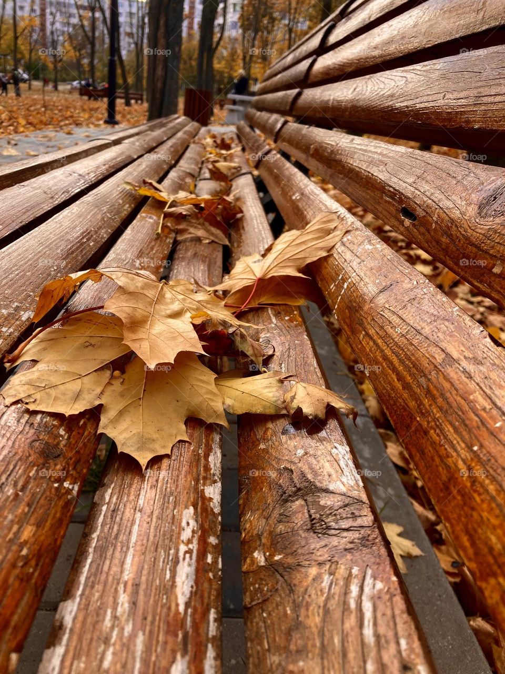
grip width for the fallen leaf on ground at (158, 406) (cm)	8.8
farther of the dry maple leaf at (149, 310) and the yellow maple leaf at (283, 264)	yellow maple leaf
